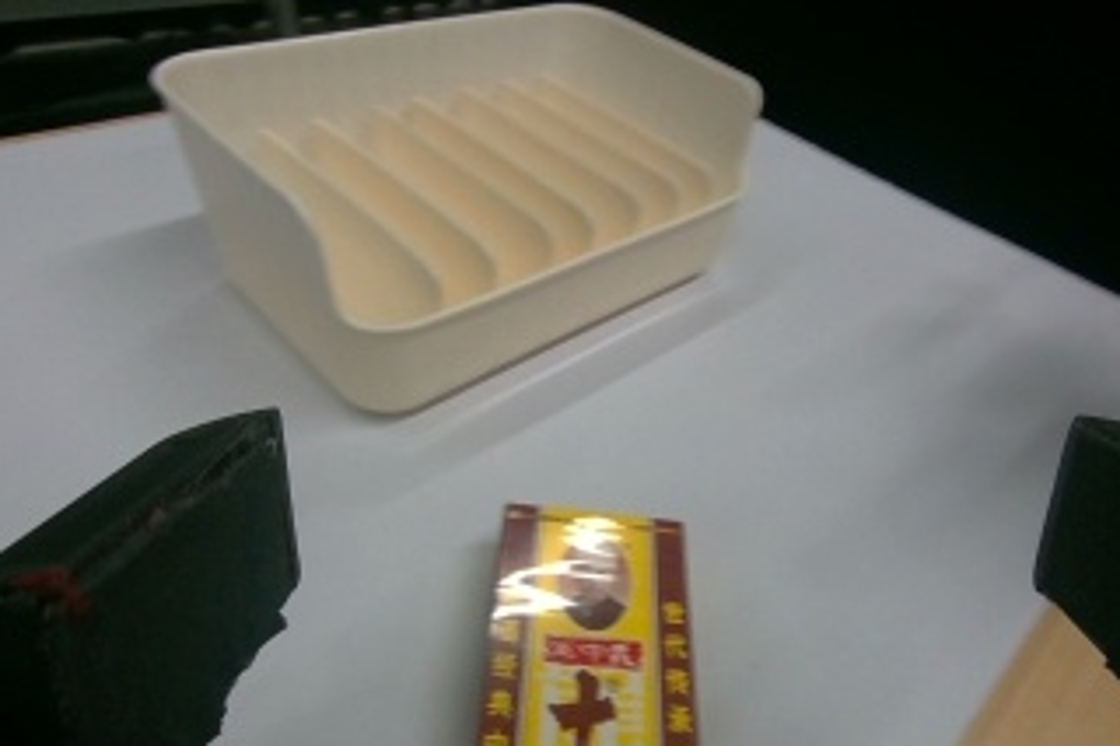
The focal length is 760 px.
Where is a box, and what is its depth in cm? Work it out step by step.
Location: (586, 737)
Endpoints: (488, 668), (694, 668)
Apparent size = 694 - 488 = 206 px
Real size ≈ 5.7 cm
Distance from the camera = focal length · real size / apparent size = 760 · 5.7 / 206 = 21.0 cm
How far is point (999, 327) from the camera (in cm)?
41.1
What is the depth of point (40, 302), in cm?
31.3
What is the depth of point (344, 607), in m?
0.236
